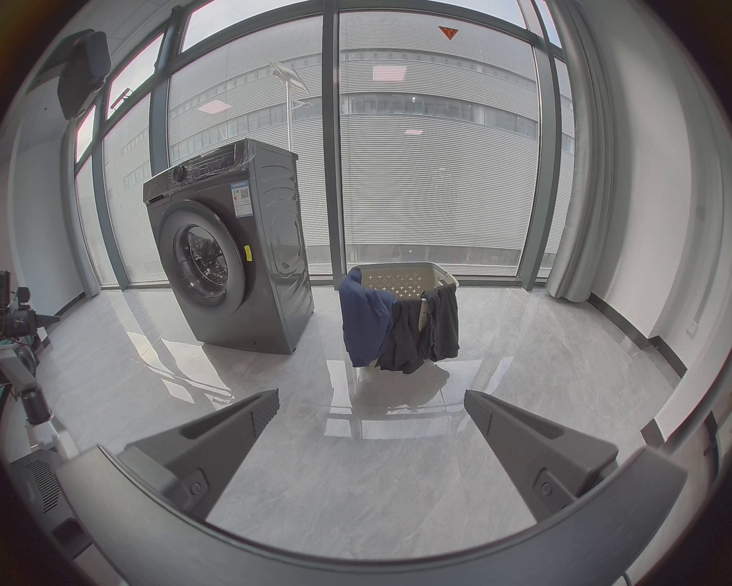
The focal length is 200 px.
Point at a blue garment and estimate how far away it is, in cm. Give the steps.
Location: (364, 308)
Endpoints: (342, 318), (391, 313)
Span in the image = √((391 - 342)² + (318 - 313)²) = 49 px
Real span ≈ 14.7 cm
Distance = focal length × real span / span in the image = 200 × 14.7 / 49 = 60.0 cm
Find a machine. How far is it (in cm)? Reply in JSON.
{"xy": [225, 210], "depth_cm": 52.1}
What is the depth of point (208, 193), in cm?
49.3
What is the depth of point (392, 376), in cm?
73.2
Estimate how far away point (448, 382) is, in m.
0.691
